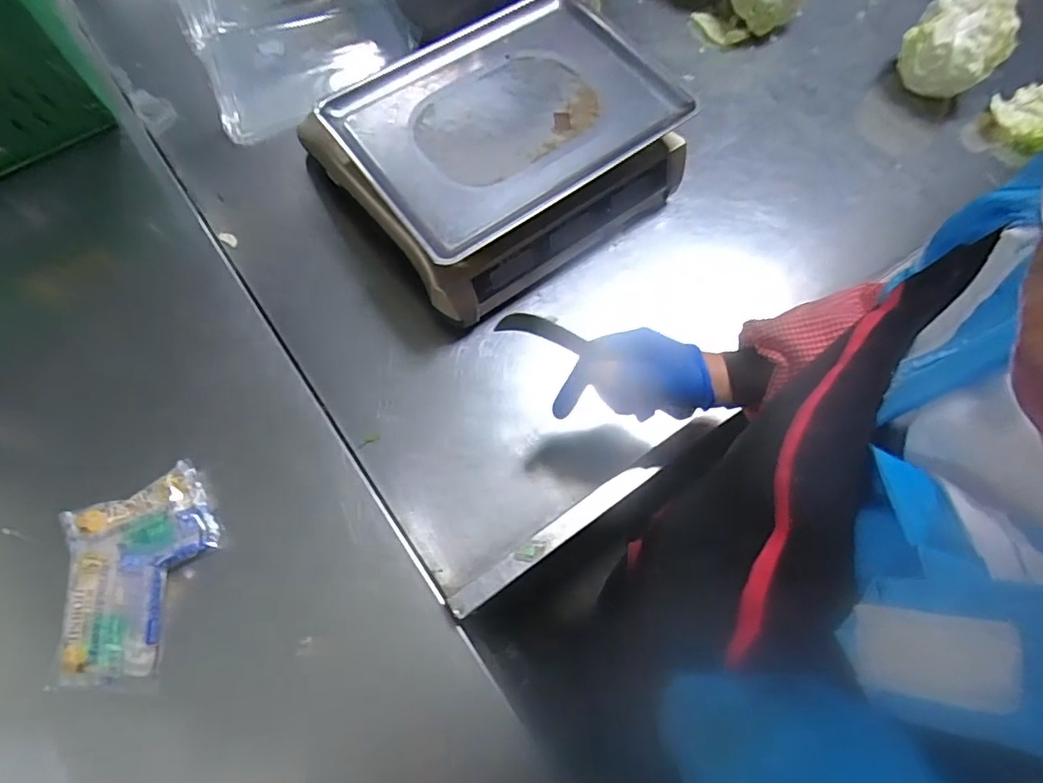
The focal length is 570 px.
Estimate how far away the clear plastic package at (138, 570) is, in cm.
52.2
